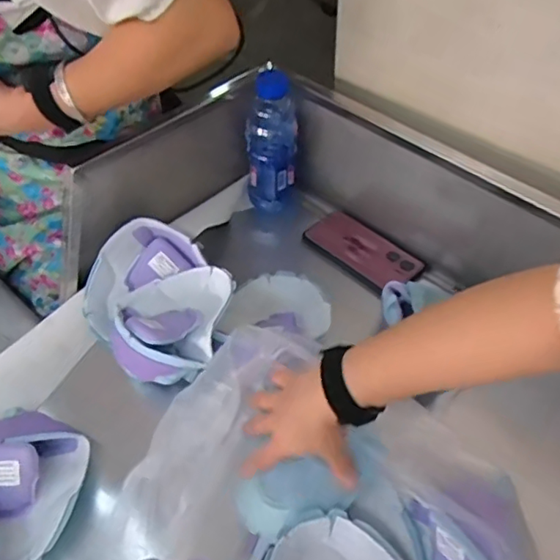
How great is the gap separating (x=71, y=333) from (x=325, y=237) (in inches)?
14.40

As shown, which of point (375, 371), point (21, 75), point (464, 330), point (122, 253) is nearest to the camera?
point (464, 330)

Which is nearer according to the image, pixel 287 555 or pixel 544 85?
pixel 287 555

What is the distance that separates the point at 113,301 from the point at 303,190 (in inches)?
13.64

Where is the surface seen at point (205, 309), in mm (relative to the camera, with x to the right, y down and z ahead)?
(-91, 36, 699)

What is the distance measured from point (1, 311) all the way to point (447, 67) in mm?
644

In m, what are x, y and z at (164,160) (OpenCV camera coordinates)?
(-0.170, -0.175, 0.839)

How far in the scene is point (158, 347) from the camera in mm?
627

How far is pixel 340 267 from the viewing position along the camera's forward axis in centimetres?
78.7

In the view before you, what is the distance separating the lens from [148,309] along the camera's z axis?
71.0cm

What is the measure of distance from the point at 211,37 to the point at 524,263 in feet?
1.451

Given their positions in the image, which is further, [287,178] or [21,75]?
[287,178]

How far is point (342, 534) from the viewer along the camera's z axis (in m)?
0.501

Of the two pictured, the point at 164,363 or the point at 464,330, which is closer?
the point at 464,330

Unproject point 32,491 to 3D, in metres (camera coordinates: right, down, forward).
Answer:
(-0.246, 0.210, 0.568)

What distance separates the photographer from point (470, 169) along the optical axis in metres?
0.636

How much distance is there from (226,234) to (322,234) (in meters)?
0.143

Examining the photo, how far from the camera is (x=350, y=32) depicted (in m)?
0.716

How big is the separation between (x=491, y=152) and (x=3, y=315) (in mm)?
657

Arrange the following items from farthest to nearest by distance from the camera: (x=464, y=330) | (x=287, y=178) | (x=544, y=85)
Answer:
(x=287, y=178)
(x=544, y=85)
(x=464, y=330)

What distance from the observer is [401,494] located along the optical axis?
540 mm

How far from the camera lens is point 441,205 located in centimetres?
79.2

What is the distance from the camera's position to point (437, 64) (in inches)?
25.78
